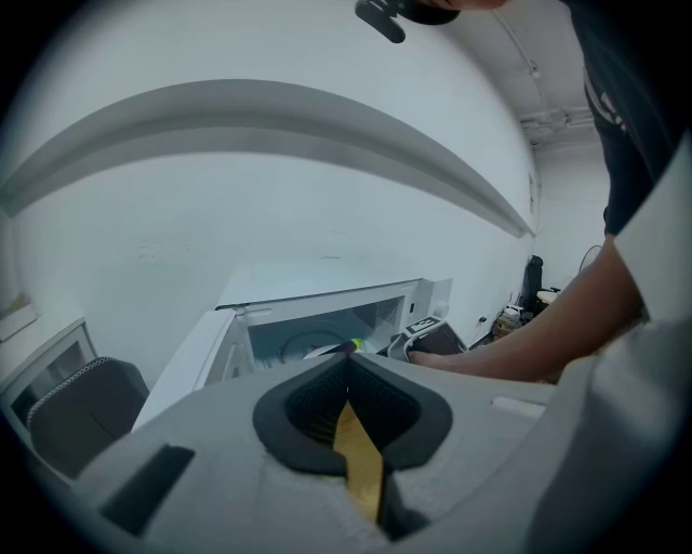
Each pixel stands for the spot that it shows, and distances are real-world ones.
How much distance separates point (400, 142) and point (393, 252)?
48.8 cm

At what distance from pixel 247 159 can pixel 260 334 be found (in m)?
0.54

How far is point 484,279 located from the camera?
131.1 centimetres

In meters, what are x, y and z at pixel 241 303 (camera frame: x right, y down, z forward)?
(-0.120, 0.032, 0.164)

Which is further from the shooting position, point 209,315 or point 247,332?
point 247,332

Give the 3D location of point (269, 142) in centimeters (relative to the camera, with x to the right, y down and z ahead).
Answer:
(-25.9, -44.0, 42.1)

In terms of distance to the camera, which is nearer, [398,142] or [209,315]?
[209,315]

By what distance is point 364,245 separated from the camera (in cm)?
65.9

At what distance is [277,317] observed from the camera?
0.19 metres

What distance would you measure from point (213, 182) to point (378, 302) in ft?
2.01

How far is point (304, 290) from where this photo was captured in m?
0.22

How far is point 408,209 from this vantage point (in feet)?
2.35

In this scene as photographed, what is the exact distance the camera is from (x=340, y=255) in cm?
62.2

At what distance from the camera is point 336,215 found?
22.88 inches

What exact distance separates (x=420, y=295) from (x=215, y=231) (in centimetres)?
60.9

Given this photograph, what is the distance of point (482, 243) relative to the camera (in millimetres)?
1141

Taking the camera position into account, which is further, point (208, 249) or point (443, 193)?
point (443, 193)

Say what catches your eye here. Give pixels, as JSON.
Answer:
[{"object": "plate", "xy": [316, 353]}]
